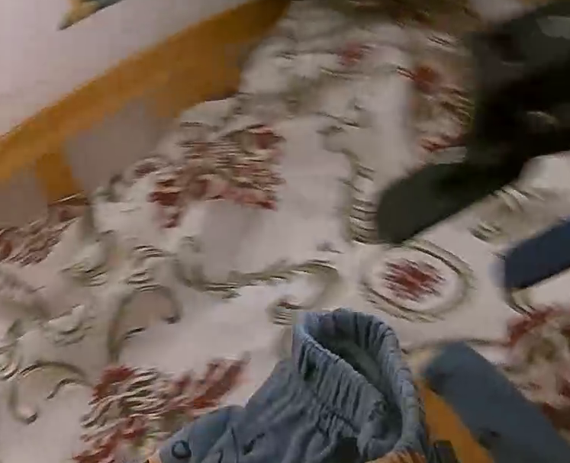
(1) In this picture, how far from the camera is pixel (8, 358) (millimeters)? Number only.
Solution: 416
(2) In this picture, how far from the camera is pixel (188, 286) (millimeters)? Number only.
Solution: 454
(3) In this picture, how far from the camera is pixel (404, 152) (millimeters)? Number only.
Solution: 460
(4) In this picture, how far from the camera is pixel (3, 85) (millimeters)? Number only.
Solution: 711
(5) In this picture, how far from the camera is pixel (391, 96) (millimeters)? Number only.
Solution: 477
